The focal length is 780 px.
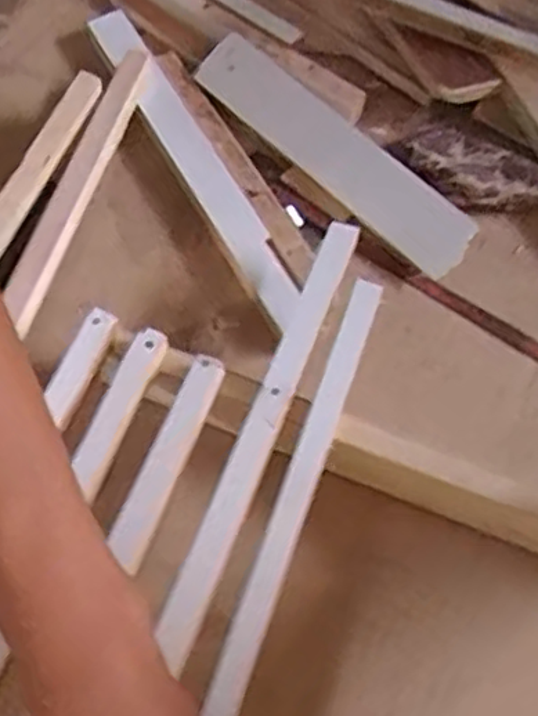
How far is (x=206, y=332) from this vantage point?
0.516m

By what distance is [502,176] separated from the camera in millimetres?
555

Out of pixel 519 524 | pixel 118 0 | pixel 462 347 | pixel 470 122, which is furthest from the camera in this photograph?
pixel 118 0

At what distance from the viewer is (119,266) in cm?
54.5

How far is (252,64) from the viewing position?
0.590 m

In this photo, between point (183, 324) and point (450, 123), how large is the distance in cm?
25.5

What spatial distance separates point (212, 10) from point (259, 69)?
7.9cm

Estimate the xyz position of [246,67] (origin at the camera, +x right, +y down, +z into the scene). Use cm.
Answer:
(-1.7, -22.3, 59.1)

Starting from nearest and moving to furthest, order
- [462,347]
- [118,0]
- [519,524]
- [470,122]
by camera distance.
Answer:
1. [519,524]
2. [462,347]
3. [470,122]
4. [118,0]

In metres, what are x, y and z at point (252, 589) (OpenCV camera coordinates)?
(-0.008, 0.110, 0.372)

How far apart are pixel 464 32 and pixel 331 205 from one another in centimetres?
16.4

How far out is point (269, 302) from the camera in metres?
0.504

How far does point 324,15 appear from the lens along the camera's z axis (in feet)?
2.096

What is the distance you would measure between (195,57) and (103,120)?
0.356 ft

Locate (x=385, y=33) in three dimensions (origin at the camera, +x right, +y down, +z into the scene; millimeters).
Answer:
(91, -256, 611)

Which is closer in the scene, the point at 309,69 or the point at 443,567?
the point at 443,567

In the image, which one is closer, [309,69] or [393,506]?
[393,506]

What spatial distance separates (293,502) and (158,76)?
0.363 meters

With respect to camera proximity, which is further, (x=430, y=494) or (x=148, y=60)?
(x=148, y=60)

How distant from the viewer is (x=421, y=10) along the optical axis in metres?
0.584

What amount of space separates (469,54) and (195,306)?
0.276 meters

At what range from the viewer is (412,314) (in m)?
0.532

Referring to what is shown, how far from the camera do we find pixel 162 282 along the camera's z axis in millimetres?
541
